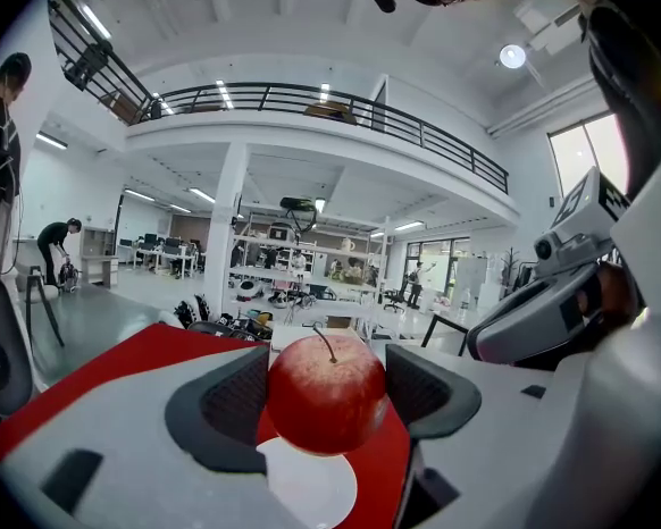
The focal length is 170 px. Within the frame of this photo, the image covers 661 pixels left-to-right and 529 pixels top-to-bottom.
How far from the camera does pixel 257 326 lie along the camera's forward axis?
192.7 centimetres

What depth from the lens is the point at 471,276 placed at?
135.26 inches

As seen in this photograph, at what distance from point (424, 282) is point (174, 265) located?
842.2 centimetres

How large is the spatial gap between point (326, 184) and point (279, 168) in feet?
3.38

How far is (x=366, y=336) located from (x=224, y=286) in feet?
6.64

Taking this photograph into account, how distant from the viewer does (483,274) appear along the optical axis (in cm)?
313.1

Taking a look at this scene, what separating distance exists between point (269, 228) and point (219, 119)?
1.70 meters

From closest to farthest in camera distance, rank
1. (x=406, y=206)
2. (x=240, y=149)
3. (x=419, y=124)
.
(x=240, y=149), (x=419, y=124), (x=406, y=206)

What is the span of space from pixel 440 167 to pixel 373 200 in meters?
1.92

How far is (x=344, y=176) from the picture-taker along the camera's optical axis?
272.9 cm

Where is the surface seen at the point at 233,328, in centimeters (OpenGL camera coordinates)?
(-105.7, -70.4, -165.9)

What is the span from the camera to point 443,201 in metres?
2.83

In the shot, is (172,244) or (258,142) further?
(172,244)

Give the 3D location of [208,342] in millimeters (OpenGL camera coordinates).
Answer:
(-370, -238, -430)

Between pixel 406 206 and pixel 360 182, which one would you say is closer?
pixel 360 182

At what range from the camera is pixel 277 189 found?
401.4 cm

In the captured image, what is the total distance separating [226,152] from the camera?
6.821 ft

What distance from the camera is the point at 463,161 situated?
8.361ft

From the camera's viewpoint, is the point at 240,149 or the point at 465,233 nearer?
the point at 240,149

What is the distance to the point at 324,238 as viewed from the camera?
6121 millimetres

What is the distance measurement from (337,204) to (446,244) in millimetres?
3824

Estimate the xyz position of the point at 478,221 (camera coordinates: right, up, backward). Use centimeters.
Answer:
(388.4, 110.8, -361.2)

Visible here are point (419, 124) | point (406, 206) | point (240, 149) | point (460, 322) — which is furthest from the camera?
point (406, 206)
